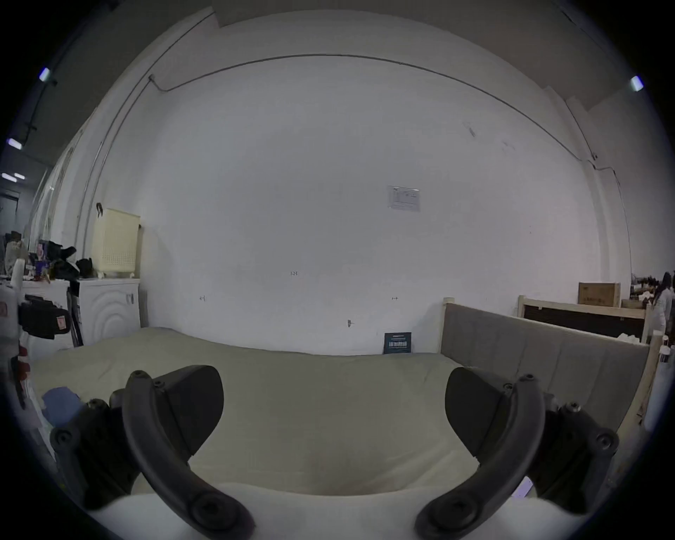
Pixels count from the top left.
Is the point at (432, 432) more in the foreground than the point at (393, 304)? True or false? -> true
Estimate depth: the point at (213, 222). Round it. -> 1.16 meters
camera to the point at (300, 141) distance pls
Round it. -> 1.19 meters
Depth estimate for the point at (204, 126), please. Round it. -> 1.18 meters
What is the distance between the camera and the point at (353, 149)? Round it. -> 1.19 meters
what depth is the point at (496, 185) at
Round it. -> 1.21 meters
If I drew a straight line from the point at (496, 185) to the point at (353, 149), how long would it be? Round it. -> 1.21 meters
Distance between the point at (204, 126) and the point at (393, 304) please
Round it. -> 2.09 meters
